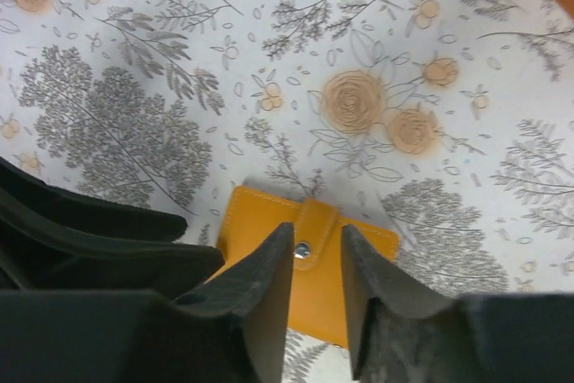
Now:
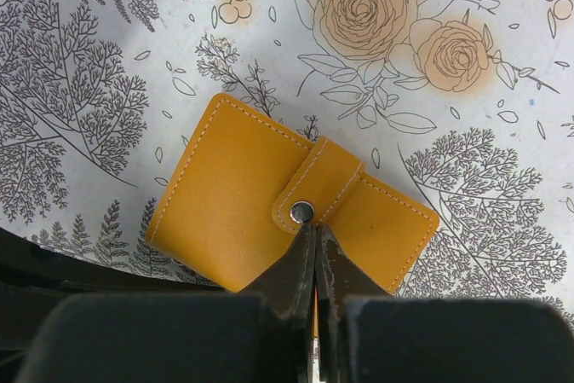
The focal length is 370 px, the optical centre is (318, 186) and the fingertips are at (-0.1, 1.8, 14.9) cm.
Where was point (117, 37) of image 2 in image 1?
[196, 119]
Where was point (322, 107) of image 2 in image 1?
[325, 163]
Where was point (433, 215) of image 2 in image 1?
[399, 236]
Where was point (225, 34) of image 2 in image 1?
[264, 117]
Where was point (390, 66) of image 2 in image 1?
[369, 137]
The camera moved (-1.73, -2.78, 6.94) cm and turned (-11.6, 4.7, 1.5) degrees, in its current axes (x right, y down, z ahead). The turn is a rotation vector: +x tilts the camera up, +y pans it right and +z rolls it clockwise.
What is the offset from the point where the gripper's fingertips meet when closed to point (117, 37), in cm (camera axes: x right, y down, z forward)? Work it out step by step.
Match in image 1: (196, 119)
Lens distortion: small
Without the rotation = (196, 119) rotated by (11.6, -4.7, -1.5) degrees = (150, 38)
Parallax in x = 150 - 117 = 33 px
Pixels from centre = 150 - 318 = -168 px
Depth = (focal length * move right - pixels from centre * move ahead) / parallax = (370 * (-1.73) - (-168) * 6.94) / 33 = (-640.1 - (-1165.92)) / 33 = 525.82 / 33 = 15.9 cm
Right of the camera ≈ -8.8 cm
Down from the camera ≈ -6.5 cm
Offset = (right, down, depth) - fingertips = (-8.8, -6.5, 15.9) - (-0.1, 1.8, 14.9) = (-8.7, -8.3, 1.0) cm
Is that point where the fingertips would close? no
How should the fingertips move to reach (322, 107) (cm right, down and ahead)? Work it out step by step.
Match in image 1: (325, 163)
Lens distortion: small
Without the rotation = (325, 163) rotated by (11.6, -4.7, -1.5) degrees = (293, 86)
Parallax in x = 293 - 322 = -29 px
Pixels from centre = 293 - 318 = -25 px
Depth = (focal length * move right - pixels from centre * move ahead) / parallax = (370 * (-1.73) - (-25) * 6.94) / (-29) = (-640.1 - (-173.5)) / (-29) = -466.6 / (-29) = 16.1 cm
Right of the camera = (x - centre x) * depth / focal length = (322 - 318) * 16.1 / 370 = 0.2 cm
Down from the camera = (y - centre y) * depth / focal length = (107 - 186) * 16.1 / 370 = -3.4 cm
Offset = (right, down, depth) - fingertips = (0.2, -3.4, 16.1) - (-0.1, 1.8, 14.9) = (0.3, -5.2, 1.2) cm
Is that point where the fingertips would close? no
